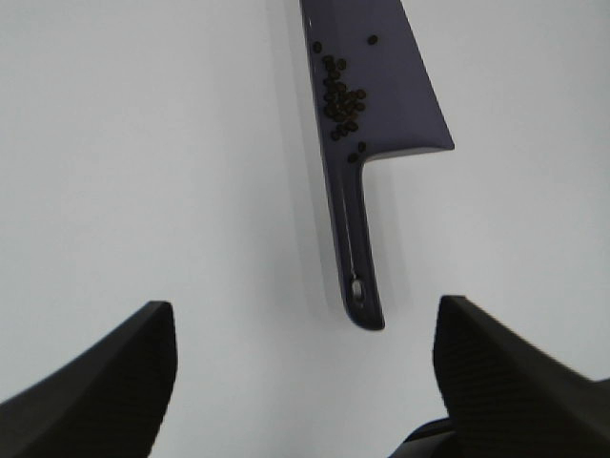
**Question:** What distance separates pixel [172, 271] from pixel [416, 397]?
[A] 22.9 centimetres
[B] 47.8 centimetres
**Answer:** A

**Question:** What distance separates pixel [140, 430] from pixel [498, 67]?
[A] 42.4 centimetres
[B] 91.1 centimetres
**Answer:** A

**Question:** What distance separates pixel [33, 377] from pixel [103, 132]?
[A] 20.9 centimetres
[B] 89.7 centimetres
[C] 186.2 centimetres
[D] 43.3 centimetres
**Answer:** A

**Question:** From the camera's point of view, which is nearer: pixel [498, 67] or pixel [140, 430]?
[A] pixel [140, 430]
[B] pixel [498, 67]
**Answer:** A

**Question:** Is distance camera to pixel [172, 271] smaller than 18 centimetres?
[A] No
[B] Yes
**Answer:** A

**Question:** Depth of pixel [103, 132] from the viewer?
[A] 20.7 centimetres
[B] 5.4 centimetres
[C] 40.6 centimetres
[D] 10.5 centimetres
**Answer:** C

